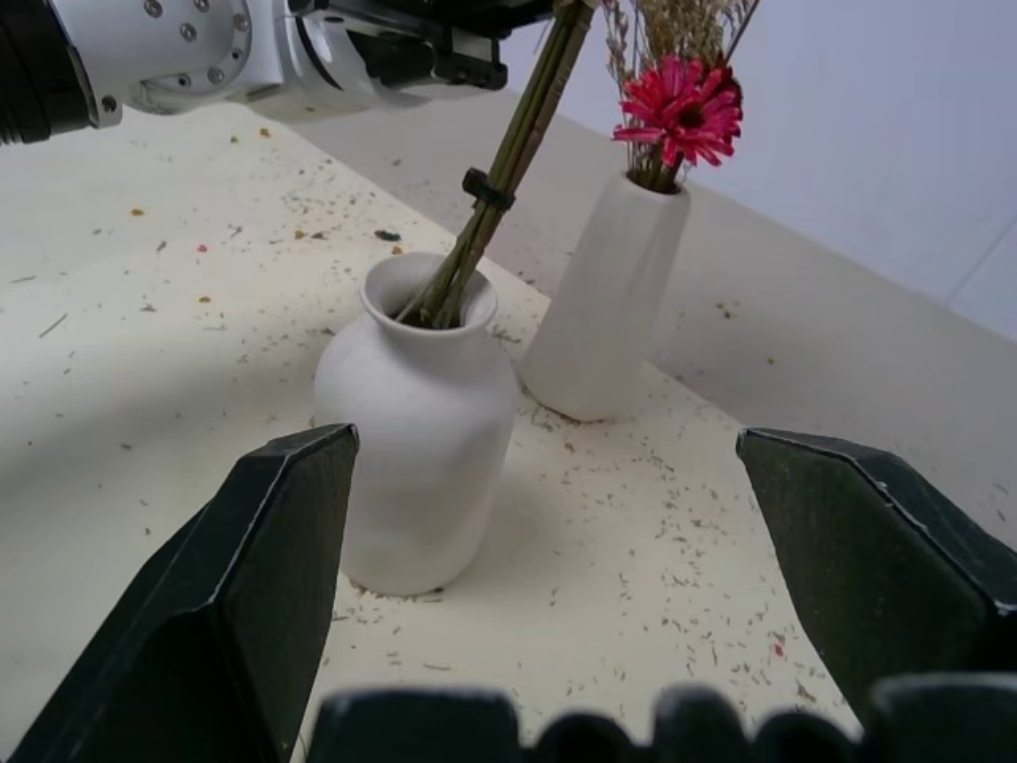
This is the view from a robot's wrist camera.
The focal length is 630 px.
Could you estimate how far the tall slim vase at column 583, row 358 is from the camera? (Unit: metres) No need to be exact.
0.36 metres

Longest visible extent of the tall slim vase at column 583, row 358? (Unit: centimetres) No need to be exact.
14 centimetres

